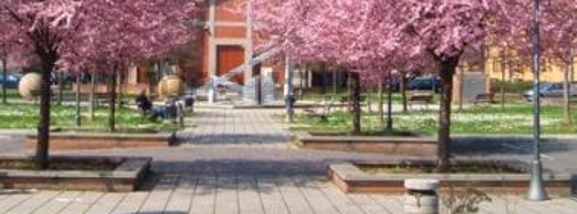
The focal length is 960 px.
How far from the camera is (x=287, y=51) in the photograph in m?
23.6

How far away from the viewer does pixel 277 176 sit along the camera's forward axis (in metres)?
15.5

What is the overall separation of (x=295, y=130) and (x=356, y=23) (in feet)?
48.8

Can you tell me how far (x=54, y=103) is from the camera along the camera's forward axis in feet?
149

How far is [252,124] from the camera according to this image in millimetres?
32006

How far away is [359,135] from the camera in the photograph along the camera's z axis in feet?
73.7

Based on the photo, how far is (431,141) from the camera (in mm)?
20989

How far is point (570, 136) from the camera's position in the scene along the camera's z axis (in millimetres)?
27241

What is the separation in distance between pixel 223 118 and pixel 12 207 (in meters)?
24.9

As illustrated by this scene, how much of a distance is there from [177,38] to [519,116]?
62.6ft

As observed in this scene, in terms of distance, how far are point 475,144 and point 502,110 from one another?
18207 mm

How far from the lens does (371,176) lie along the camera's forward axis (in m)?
13.2

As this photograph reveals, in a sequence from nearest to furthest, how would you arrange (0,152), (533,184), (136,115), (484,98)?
(533,184), (0,152), (136,115), (484,98)

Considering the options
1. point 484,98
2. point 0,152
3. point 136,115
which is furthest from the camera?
point 484,98

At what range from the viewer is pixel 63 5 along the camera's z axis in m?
11.7

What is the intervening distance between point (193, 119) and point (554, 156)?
52.7ft

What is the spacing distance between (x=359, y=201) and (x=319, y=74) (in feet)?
190

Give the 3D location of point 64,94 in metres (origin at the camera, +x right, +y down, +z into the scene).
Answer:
(-13.26, -0.76, 56.79)

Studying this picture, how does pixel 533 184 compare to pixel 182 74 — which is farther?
pixel 182 74

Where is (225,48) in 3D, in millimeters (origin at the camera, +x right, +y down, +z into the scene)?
(-4546, -4216, 69037)

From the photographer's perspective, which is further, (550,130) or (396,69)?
(550,130)

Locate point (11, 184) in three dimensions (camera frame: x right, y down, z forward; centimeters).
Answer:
(-370, 103, 1280)

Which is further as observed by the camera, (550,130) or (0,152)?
(550,130)
